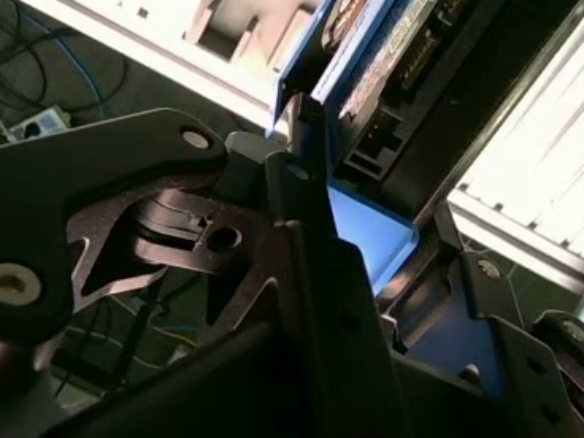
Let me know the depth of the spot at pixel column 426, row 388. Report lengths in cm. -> approximately 9.1 centimetres
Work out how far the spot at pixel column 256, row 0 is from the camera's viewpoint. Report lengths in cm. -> approximately 49.1 centimetres
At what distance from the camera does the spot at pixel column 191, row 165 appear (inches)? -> approximately 4.1 inches
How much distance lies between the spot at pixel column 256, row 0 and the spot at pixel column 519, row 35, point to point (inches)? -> approximately 15.8 inches
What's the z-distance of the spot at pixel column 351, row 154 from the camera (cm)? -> approximately 13.5 centimetres
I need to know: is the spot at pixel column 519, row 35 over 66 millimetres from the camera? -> yes
